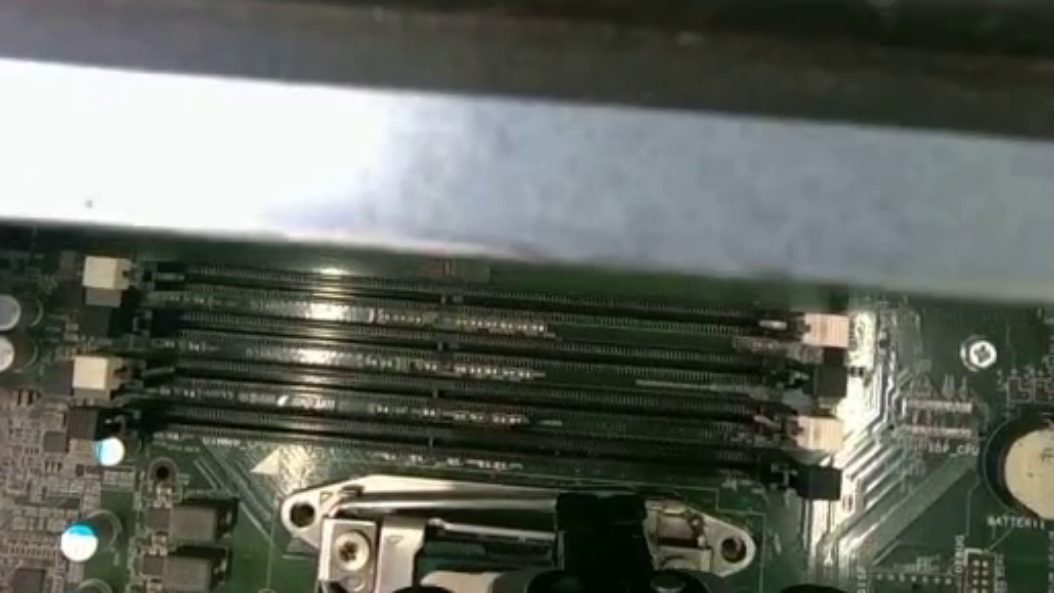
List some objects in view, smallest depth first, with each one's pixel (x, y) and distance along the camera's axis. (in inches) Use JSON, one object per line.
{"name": "cylindrical capacitor", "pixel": [93, 534], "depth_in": 6.6}
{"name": "cylindrical capacitor", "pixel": [109, 452], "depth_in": 6.7}
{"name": "black RAM slot", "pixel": [769, 466], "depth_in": 6.8}
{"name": "black RAM slot", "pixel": [460, 415], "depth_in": 7.0}
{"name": "black RAM slot", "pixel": [651, 401], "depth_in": 7.0}
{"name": "black RAM slot", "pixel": [236, 337], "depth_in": 7.0}
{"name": "black RAM slot", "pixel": [320, 308], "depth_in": 7.1}

